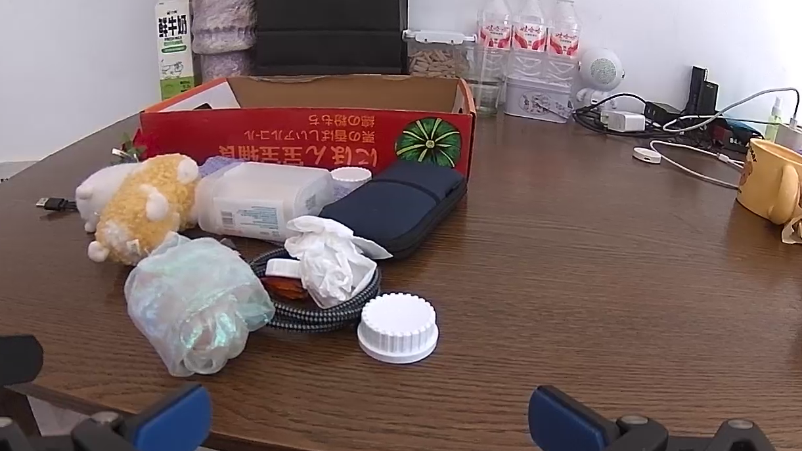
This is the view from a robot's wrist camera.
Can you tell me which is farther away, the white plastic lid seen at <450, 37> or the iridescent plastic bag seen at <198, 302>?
The white plastic lid
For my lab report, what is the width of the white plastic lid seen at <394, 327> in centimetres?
4.0 cm
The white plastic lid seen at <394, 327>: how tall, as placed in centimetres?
1.7 cm
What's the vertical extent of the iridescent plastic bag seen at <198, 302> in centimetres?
5.9 cm
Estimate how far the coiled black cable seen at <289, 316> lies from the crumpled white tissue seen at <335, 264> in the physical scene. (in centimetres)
3.9 cm
